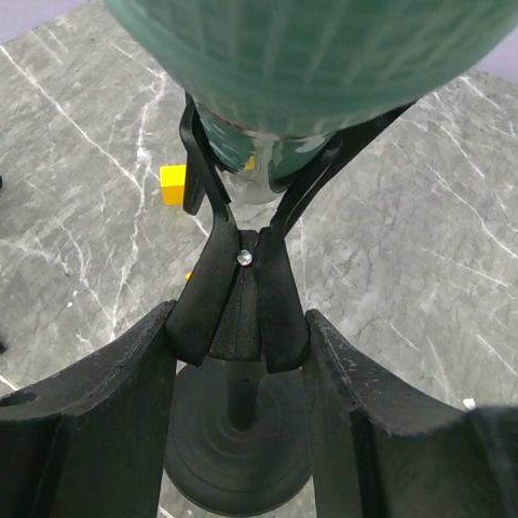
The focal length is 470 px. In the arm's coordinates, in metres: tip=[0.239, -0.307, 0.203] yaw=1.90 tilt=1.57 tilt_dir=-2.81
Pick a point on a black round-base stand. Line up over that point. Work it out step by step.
Black round-base stand: pixel (235, 452)
Going straight down, the gripper lands at: (243, 316)
Error right in the image ~ -0.003 m
Error up in the image ~ 0.009 m (measured in the arm's xy plane; from this camera angle, the point appears below the landing spot)
Image right, in the arm's axes = (cos(yaw), sin(yaw)) = (cos(1.90), sin(1.90)) = (-0.323, 0.946)
Image up, in the arm's axes = (-sin(yaw), cos(yaw)) = (-0.946, -0.323)
Move = error right * image right + error up * image up = -0.003 * (-0.323, 0.946) + 0.009 * (-0.946, -0.323) = (-0.008, -0.006) m
New position = tip + move = (0.239, -0.307) + (-0.008, -0.006) = (0.231, -0.313) m
Distance to move = sqrt((-0.008)**2 + (-0.006)**2) = 0.010 m
Lined up to begin with (within 0.02 m)? 0.010 < 0.02, so yes
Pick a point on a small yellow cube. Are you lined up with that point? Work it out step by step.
Small yellow cube: pixel (173, 173)
Going straight down, the gripper lands at: (243, 316)
Error right in the image ~ -0.069 m
Error up in the image ~ 0.239 m
Image right, in the arm's axes = (cos(yaw), sin(yaw)) = (cos(1.90), sin(1.90)) = (-0.323, 0.946)
Image up, in the arm's axes = (-sin(yaw), cos(yaw)) = (-0.946, -0.323)
Move = error right * image right + error up * image up = -0.069 * (-0.323, 0.946) + 0.239 * (-0.946, -0.323) = (-0.204, -0.142) m
New position = tip + move = (0.239, -0.307) + (-0.204, -0.142) = (0.035, -0.449) m
Distance to move = sqrt((-0.204)**2 + (-0.142)**2) = 0.249 m
Lined up (within 0.02 m)? 0.249 >= 0.02, so no
